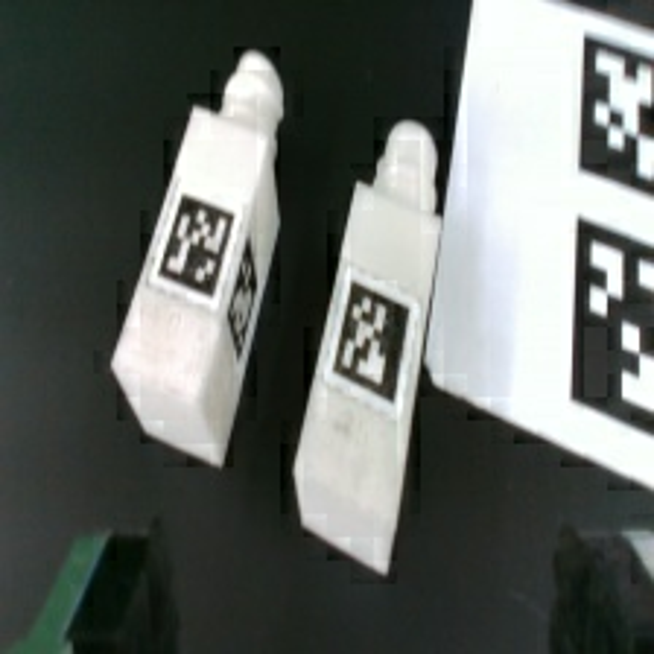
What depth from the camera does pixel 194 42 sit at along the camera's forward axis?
0.228 metres

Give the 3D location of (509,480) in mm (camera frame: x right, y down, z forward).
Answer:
(63, 31, 163)

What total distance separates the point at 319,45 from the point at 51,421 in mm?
148

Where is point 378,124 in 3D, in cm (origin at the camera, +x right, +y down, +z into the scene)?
(2.1, -5.1, 21.0)

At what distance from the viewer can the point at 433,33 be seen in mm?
225

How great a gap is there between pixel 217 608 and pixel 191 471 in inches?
1.17

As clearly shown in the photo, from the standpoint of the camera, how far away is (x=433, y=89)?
215 millimetres

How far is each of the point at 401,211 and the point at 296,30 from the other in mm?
101

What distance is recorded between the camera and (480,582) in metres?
0.153

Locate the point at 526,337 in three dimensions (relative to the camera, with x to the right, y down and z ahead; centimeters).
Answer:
(7.5, 0.3, 17.8)

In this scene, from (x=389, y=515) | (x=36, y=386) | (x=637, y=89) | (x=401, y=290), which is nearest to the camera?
(x=389, y=515)

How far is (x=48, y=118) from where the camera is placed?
216 millimetres

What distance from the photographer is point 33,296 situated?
189 mm

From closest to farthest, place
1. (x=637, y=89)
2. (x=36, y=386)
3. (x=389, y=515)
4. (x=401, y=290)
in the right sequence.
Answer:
(x=389, y=515)
(x=401, y=290)
(x=36, y=386)
(x=637, y=89)

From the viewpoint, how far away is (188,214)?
0.161 m

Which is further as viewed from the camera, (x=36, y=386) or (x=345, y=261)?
(x=36, y=386)

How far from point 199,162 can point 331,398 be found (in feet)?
0.234

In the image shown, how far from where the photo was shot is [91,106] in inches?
8.57

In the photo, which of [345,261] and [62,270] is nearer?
[345,261]

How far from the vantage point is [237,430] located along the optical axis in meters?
0.170

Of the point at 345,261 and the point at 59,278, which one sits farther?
the point at 59,278

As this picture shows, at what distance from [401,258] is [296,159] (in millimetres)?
71

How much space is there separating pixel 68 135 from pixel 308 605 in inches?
6.42
